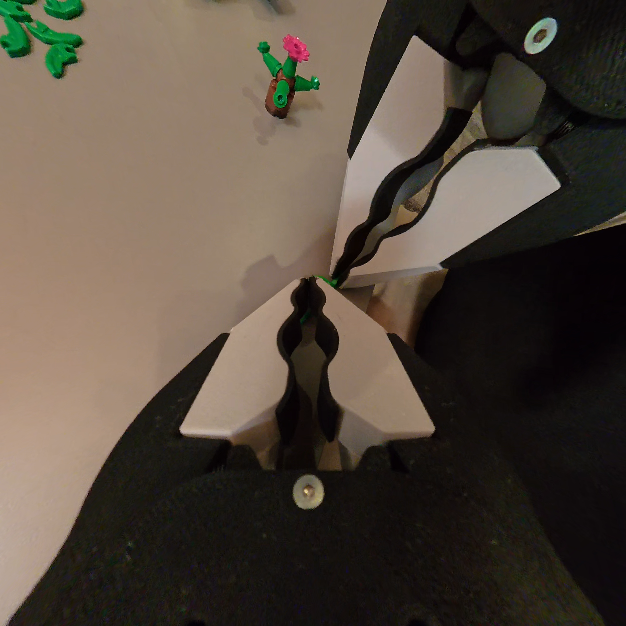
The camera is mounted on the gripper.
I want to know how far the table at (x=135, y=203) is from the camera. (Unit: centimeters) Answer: 12.4 cm.
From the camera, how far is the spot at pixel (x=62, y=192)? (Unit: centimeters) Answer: 11.3 cm.
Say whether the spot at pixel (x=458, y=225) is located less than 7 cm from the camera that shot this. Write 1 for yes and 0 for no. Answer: 0
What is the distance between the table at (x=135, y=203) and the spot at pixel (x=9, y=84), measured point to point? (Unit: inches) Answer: 2.6 in.
